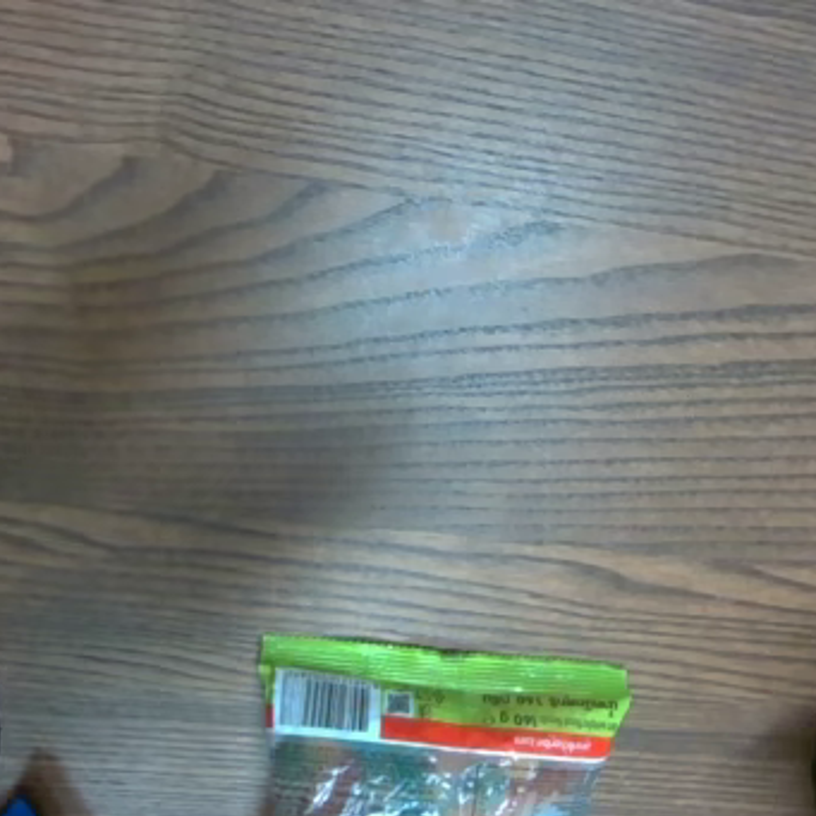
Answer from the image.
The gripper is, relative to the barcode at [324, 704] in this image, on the right.
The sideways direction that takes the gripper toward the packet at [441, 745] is right.
